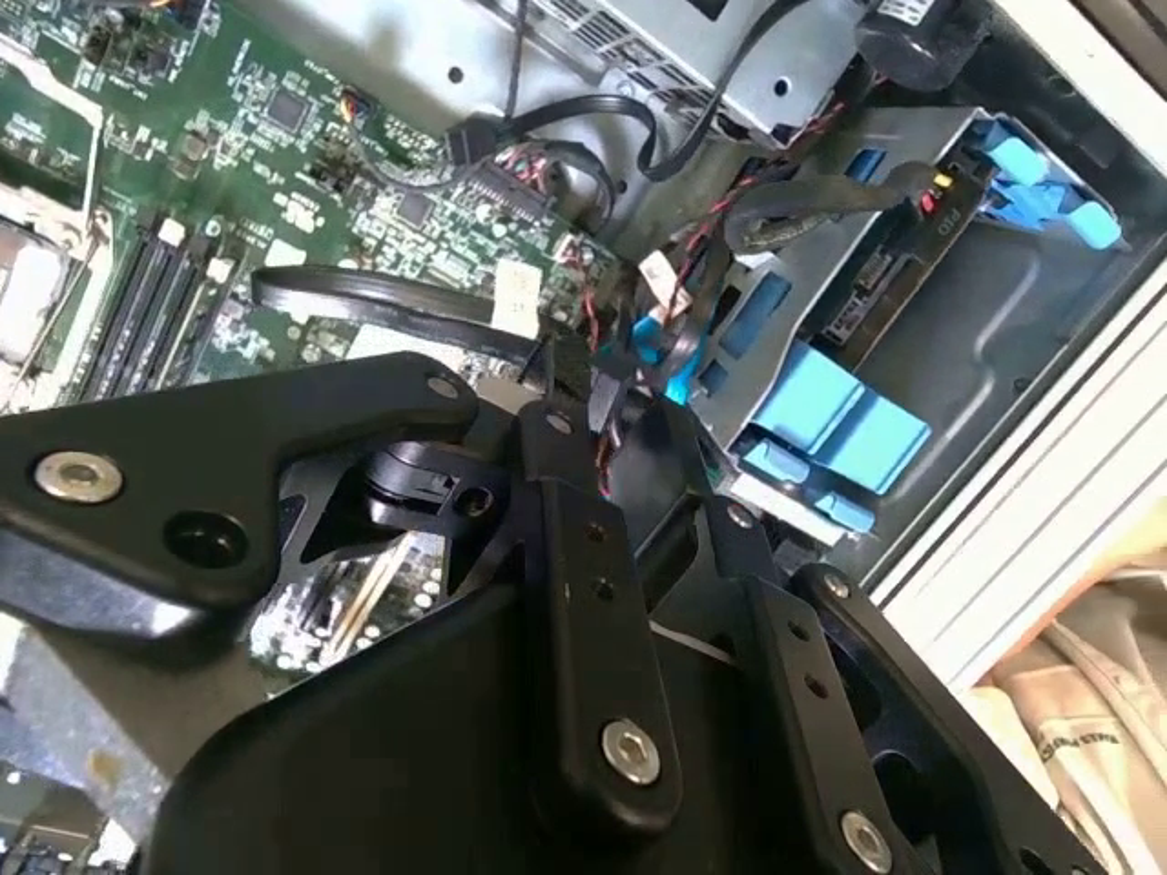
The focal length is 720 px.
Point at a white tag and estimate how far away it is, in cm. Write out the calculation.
Location: (516, 281)
Edges: (494, 297), (538, 300)
Size in pixels = sqrt((538 - 494)^2 + (300 - 297)^2) = 44 px
True size ≈ 1.2 cm
Depth = focal length * true size / size in pixels = 720 * 1.2 / 44 = 19.6 cm
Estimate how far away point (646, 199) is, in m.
0.32
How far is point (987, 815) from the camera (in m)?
0.08
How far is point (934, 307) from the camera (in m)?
0.27
